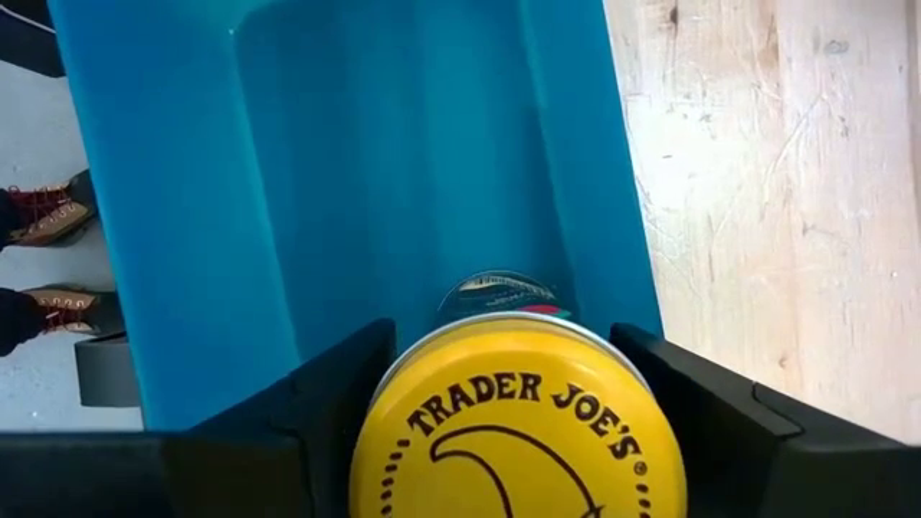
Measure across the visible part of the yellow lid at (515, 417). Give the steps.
True span ≈ 4.1 cm
Edges: (367, 417), (664, 417)
Apparent span = 664 - 367 = 297 px
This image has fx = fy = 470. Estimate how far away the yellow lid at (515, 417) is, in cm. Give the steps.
Distance = focal length * true span / apparent span = 470 * 4.1 / 297 = 6.5 cm
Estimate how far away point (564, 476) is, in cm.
6.2
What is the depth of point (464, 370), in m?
0.06
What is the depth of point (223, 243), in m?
0.15
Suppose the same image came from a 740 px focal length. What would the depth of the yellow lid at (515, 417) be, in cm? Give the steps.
Distance = focal length * true span / apparent span = 740 * 4.1 / 297 = 10.2 cm
